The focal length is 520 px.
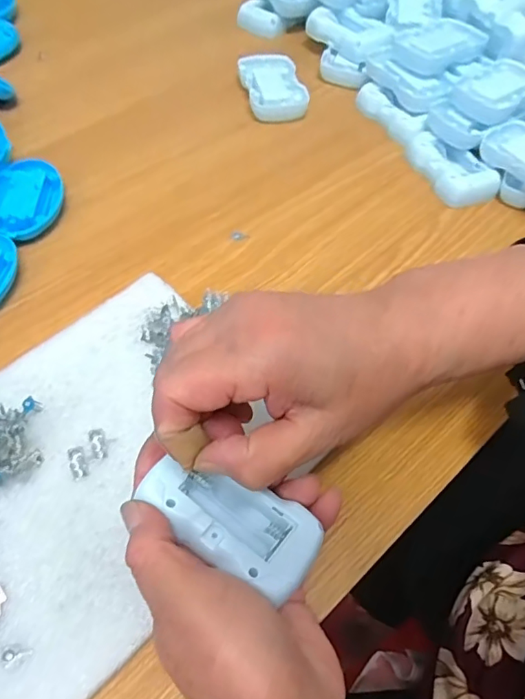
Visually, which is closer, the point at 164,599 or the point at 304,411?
the point at 164,599

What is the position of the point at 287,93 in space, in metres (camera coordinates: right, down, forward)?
(0.025, -0.239, 0.555)

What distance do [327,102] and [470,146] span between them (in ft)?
0.53

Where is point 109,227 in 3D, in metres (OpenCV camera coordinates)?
(-0.123, -0.093, 0.445)

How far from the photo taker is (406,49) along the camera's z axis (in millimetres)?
544

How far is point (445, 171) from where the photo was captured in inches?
19.01

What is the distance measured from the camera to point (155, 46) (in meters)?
0.66

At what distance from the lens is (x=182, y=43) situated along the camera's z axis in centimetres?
65.5

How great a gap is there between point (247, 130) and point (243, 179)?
72 mm

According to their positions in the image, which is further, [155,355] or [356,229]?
[356,229]

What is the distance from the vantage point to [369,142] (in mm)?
539

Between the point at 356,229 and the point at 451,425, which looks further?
the point at 356,229

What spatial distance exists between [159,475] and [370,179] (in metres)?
0.37

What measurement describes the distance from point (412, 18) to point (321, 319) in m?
0.53

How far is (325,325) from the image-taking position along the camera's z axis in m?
0.22

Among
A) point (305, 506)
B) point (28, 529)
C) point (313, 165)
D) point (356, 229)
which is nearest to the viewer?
point (305, 506)

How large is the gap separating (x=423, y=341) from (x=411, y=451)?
0.11 meters

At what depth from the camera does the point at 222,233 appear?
1.459 feet

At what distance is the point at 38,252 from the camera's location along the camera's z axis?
16.36 inches

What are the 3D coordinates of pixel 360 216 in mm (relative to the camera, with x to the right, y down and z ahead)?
(84, -108, 468)

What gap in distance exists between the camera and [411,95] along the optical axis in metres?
0.53

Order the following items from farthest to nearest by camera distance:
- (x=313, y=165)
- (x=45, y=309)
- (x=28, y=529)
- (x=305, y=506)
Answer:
(x=313, y=165) → (x=45, y=309) → (x=28, y=529) → (x=305, y=506)

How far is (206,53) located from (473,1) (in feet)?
0.89
